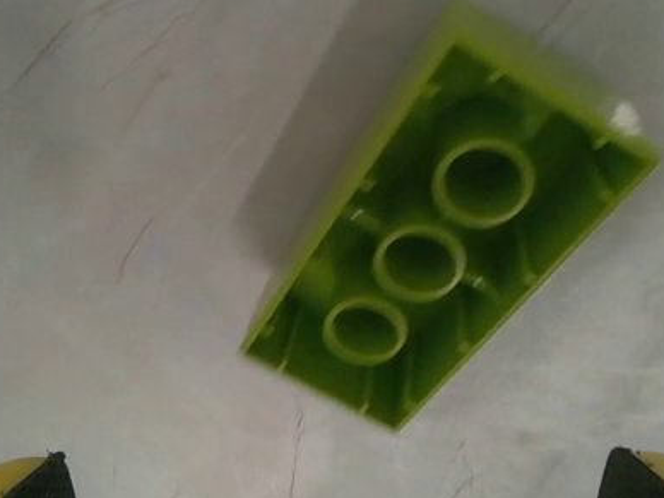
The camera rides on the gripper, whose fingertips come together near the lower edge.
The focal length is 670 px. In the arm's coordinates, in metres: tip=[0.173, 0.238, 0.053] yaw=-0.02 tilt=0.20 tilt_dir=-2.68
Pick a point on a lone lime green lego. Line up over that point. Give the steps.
Lone lime green lego: at (452, 243)
Going straight down, the gripper lands at: (359, 368)
Error right in the picture ≈ 0.013 m
Error up in the picture ≈ 0.026 m
Picture right, in the arm's axes = (cos(yaw), sin(yaw)) = (cos(-0.02), sin(-0.02)) = (1.000, -0.020)
Picture up, in the arm's axes = (-sin(yaw), cos(yaw)) = (0.020, 1.000)
Move = error right * picture right + error up * picture up = 0.013 * (1.000, -0.020) + 0.026 * (0.020, 1.000) = (0.014, 0.026) m
Target = tip + move = (0.173, 0.238) + (0.014, 0.026) = (0.187, 0.264) m
Length of the move = sqrt(0.014^2 + 0.026^2) = 0.030 m
Already lined up (within 0.02 m)? 0.030 >= 0.02, so no
